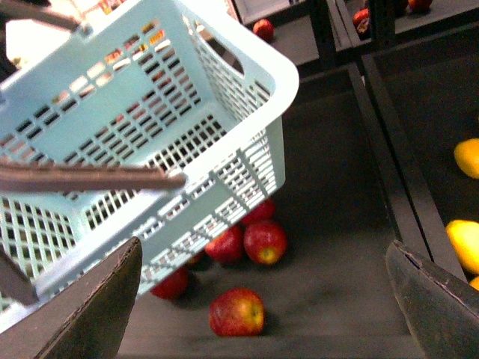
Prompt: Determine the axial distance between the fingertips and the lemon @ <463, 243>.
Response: Something like 24.0cm.

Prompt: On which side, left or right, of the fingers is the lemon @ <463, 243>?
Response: Right, no doubt.

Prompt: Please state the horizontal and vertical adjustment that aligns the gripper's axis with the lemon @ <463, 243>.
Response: It's 30.3cm right and 20.9cm down in the gripper's frame.

